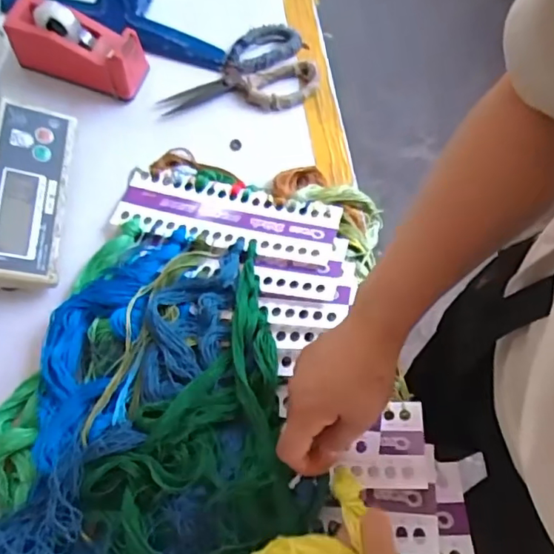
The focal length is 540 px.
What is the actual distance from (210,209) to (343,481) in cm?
31.5

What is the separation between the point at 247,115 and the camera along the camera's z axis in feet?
2.167

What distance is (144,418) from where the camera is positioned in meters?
0.461

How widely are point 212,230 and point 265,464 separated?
0.252 m

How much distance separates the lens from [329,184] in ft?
2.067

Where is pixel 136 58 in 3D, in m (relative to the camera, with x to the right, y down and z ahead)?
(-0.158, -0.246, 0.595)

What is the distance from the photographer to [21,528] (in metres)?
0.439

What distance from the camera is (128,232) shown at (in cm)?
57.6

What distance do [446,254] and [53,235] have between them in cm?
40.1

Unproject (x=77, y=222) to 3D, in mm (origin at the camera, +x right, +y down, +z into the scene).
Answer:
(-217, -59, 577)

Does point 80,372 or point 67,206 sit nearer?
point 80,372

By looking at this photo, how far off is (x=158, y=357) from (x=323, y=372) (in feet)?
0.550

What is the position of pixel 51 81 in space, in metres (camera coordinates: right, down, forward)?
(-0.281, -0.244, 0.656)

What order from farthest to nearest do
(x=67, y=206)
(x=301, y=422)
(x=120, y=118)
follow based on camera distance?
(x=120, y=118)
(x=67, y=206)
(x=301, y=422)

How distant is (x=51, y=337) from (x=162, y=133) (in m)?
0.274

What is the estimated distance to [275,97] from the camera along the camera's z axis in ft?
2.168

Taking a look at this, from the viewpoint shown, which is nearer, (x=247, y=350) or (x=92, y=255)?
(x=247, y=350)

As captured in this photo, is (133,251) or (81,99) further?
(81,99)

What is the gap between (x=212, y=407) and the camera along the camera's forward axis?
0.474 meters

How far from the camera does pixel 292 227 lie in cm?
57.7

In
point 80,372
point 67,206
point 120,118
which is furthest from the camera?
point 120,118

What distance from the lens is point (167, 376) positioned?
0.491 metres
